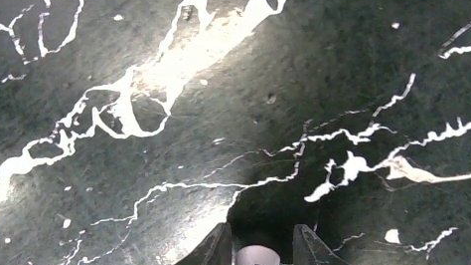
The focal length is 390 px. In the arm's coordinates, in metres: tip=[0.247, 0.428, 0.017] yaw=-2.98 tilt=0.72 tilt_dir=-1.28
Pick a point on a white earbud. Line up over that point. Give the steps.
White earbud: pixel (254, 263)
Where the gripper would land: (261, 228)
Error right in the picture ≈ -0.001 m
Error up in the picture ≈ -0.011 m
Picture right, in the arm's axes = (cos(yaw), sin(yaw)) = (cos(-2.98), sin(-2.98)) = (-0.987, -0.161)
Picture up, in the arm's axes = (-sin(yaw), cos(yaw)) = (0.161, -0.987)
Move = error right · picture right + error up · picture up = -0.001 · (-0.987, -0.161) + (-0.011) · (0.161, -0.987) = (-0.001, 0.011) m
New position = tip + move = (0.247, 0.428) + (-0.001, 0.011) = (0.246, 0.439) m
Length of the move = √((-0.001)² + 0.011²) = 0.011 m
Lined up to begin with (within 0.02 m)? 0.011 < 0.02, so yes
